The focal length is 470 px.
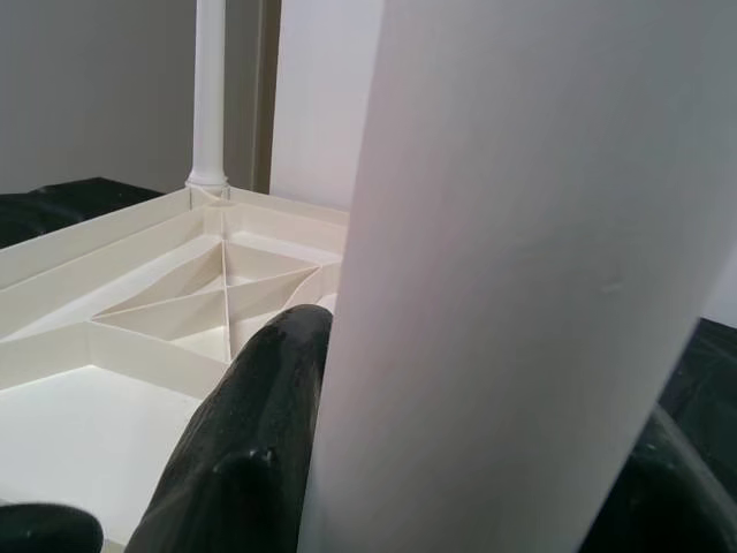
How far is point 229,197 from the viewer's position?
503 mm

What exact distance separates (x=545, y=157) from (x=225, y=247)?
0.42 metres

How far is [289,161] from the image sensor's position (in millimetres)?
565

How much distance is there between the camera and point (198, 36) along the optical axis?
46.3 cm

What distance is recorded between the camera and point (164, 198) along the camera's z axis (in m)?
0.44

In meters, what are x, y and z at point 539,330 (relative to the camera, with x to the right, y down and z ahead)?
(0.021, 0.007, 0.058)

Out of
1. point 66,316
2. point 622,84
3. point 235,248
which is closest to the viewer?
point 622,84

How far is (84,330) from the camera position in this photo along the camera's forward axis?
0.26 meters

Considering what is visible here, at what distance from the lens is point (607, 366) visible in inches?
2.41

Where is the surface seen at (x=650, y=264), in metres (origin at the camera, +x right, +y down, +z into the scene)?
(0.034, -0.001, 0.056)

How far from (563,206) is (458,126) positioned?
0.050ft

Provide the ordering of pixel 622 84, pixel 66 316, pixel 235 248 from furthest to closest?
pixel 235 248, pixel 66 316, pixel 622 84

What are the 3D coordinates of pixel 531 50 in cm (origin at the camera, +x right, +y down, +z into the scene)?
(1.7, -2.4, 4.9)

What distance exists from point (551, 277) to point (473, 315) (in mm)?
10

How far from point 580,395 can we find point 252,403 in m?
0.04

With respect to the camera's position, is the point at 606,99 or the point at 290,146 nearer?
the point at 606,99

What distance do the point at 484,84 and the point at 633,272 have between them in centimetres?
2.9

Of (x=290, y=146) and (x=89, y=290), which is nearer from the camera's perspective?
(x=89, y=290)

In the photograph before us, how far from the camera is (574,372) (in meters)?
0.06

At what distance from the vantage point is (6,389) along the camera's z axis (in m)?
0.24

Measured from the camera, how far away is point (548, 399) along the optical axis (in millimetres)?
61

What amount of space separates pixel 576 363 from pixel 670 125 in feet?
0.10
